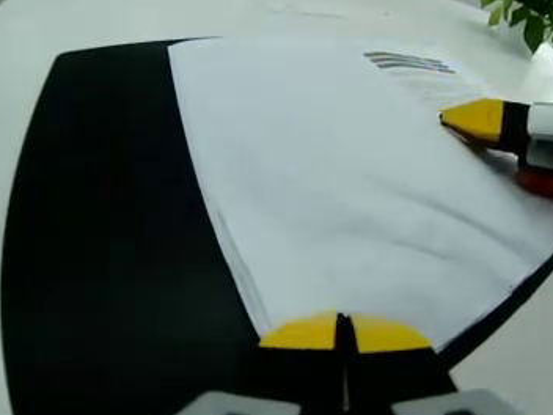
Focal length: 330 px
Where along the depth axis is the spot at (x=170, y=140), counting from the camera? 18.5cm
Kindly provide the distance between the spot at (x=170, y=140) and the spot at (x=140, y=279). 8.9cm
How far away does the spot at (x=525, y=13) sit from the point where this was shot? 53.5cm
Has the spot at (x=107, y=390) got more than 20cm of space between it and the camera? Nope
